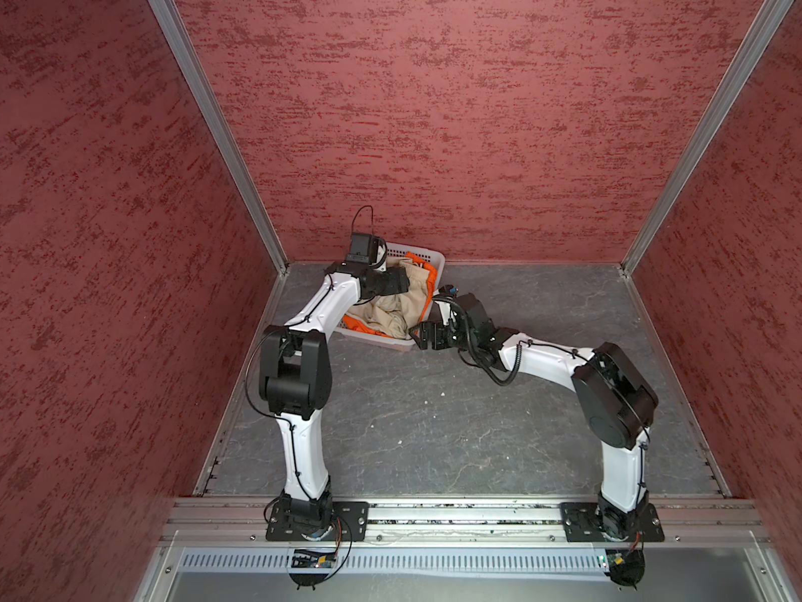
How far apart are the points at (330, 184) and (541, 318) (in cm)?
73.3
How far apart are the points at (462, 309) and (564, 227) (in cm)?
61.6
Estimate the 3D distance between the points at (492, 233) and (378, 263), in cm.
46.6
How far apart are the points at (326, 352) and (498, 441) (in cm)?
50.8
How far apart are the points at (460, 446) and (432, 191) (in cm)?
69.0
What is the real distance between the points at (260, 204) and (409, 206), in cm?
44.4
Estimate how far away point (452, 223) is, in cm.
113.2
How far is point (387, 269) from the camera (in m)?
0.891
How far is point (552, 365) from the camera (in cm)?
59.2
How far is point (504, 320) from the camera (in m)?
1.097
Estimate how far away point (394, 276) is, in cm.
88.6
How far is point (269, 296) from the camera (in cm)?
120.5
